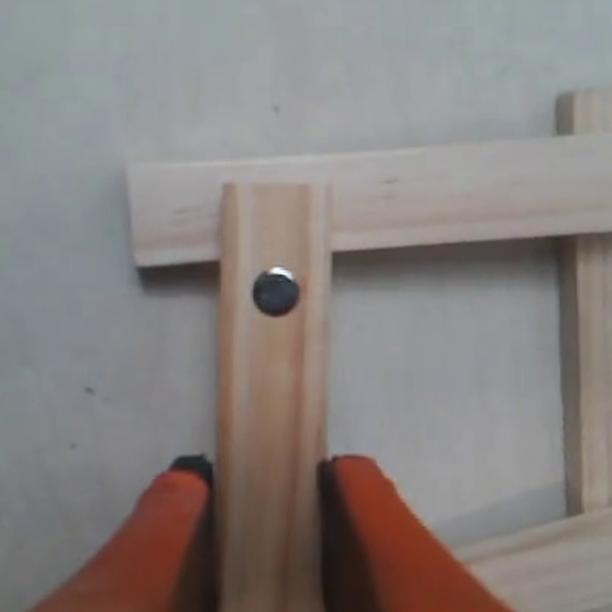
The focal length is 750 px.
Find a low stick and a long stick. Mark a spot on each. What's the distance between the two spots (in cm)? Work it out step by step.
Low stick: pixel (600, 554), depth ≈ 15.3 cm
Long stick: pixel (447, 191), depth ≈ 12.9 cm
Difference across the image ≈ 7.8 cm
Depth difference = 15.3 - 12.9 = 2.4 cm
Straight-line distance = √(difference across the image² + depth difference²) = √(7.8² + 2.4²) = 8.2 cm
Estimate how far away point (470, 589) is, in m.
0.081
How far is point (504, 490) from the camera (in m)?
0.158
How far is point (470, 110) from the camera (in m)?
0.143
